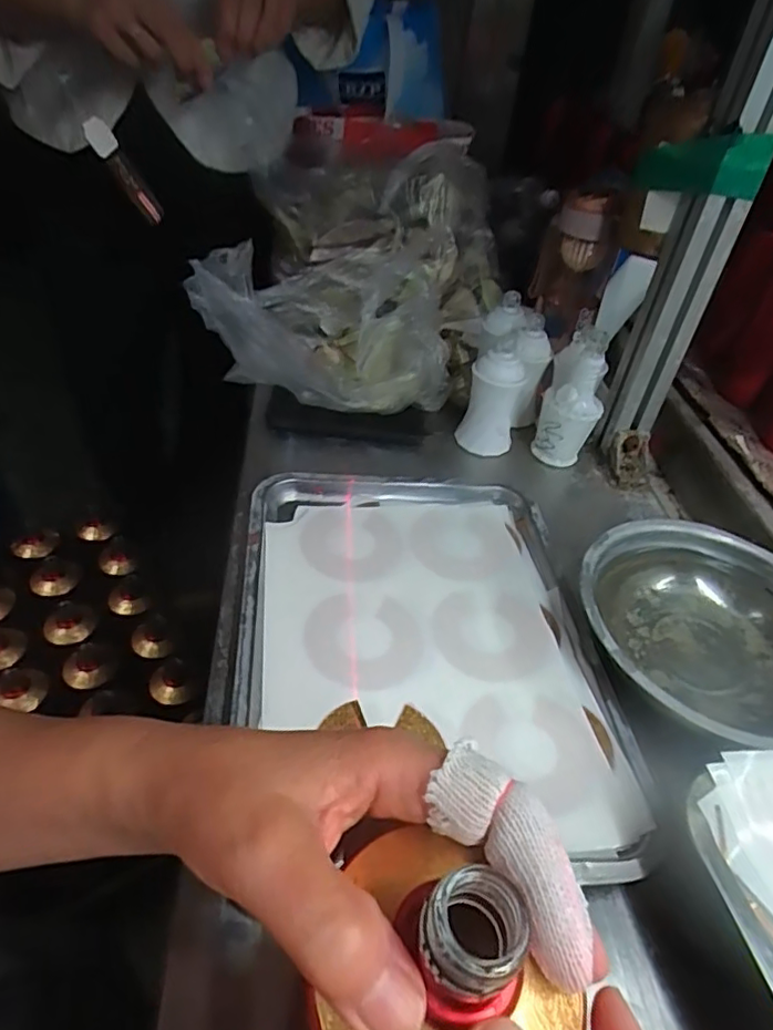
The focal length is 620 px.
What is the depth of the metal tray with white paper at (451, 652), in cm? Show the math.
Edge pixels: (240, 591), (651, 783)
True size ≈ 33.3 cm
Apparent size = √((651 - 240)² + (783 - 591)²) = 454 px
Depth = focal length × true size / apparent size = 620 × 33.3 / 454 = 45.5 cm
